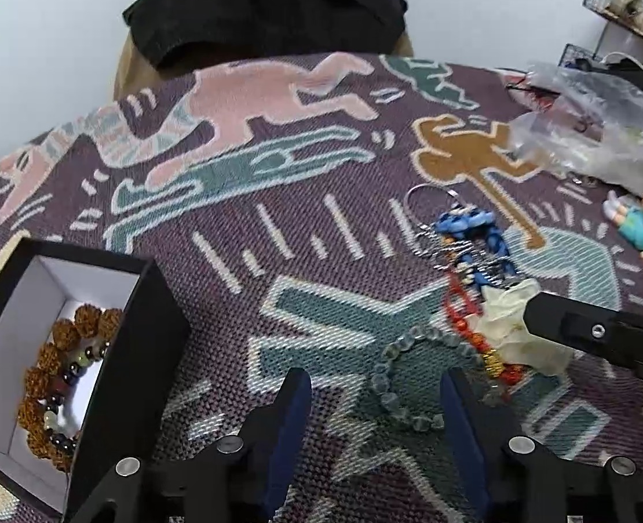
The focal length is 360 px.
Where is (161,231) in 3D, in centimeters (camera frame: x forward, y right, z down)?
(23.0, -11.1, -2.2)

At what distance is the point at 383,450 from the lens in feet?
0.475

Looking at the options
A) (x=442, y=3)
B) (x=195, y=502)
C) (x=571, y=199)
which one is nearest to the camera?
(x=195, y=502)

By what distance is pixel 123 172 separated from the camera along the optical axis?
276 mm

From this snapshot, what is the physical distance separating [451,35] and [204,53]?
85.7 cm

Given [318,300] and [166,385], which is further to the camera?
[318,300]

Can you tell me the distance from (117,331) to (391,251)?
0.164 m

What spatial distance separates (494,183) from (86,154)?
0.392 meters

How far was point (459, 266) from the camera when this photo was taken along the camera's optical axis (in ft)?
0.674

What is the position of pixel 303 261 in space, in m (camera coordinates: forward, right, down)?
(0.215, -0.011, 0.000)

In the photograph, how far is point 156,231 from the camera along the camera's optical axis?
23.0 centimetres

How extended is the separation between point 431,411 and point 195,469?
0.121 m

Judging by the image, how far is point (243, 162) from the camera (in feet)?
0.916

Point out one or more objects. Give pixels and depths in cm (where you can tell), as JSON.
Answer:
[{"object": "patterned cloth", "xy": [313, 240], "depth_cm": 22.6}, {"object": "brown bead bracelet", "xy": [61, 380]}, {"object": "grey-green bead bracelet", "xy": [409, 380]}]

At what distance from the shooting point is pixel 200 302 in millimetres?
195

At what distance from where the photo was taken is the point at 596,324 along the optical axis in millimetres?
99

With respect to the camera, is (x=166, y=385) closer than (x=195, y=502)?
No

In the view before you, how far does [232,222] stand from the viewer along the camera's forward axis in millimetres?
235
